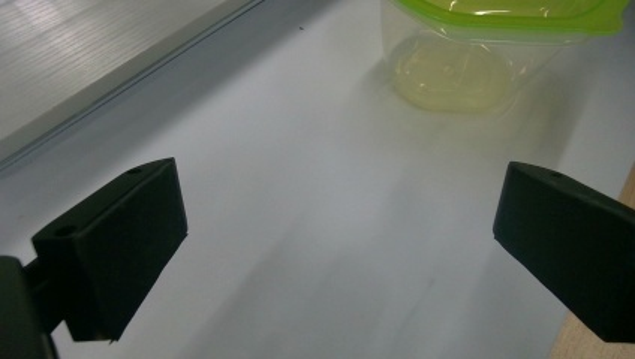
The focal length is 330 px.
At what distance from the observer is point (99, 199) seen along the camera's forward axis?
7.0 cm

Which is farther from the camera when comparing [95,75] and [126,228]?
[95,75]

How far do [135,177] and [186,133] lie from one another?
0.315ft

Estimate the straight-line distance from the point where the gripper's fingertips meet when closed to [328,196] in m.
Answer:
0.036

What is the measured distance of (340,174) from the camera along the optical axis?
0.505 feet

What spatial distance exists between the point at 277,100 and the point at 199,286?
4.09 inches

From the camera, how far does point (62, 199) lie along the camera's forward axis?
0.493ft

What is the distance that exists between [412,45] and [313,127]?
0.090 metres

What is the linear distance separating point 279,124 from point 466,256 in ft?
0.355

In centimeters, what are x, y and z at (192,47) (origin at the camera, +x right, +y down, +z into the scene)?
(-7.9, -8.5, 20.7)

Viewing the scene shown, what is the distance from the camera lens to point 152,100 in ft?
0.599

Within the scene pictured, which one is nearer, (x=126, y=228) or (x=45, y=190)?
(x=126, y=228)

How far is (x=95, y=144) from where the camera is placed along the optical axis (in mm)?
167

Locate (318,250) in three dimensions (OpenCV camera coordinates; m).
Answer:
(0.001, 0.030, 0.134)

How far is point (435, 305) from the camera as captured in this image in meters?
0.122

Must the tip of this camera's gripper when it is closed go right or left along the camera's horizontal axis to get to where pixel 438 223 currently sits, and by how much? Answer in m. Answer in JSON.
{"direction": "right", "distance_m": 0.042}

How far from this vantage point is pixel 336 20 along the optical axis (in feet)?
0.715

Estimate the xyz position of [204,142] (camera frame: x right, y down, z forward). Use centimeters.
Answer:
(-5.7, -1.8, 16.6)

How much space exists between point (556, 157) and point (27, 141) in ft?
0.856

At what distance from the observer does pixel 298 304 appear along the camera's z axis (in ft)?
0.403

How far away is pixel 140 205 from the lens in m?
0.074

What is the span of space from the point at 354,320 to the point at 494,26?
0.381 feet

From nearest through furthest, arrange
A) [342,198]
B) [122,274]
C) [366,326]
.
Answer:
[122,274], [366,326], [342,198]

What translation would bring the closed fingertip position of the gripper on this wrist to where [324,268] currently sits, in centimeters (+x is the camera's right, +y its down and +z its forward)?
(-0.7, 2.9, 1.8)

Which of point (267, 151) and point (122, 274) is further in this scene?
point (267, 151)

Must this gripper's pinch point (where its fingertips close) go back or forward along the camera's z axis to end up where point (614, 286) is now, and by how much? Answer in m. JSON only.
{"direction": "back", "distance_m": 0.059}

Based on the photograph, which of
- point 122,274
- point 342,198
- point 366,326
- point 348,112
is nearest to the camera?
point 122,274
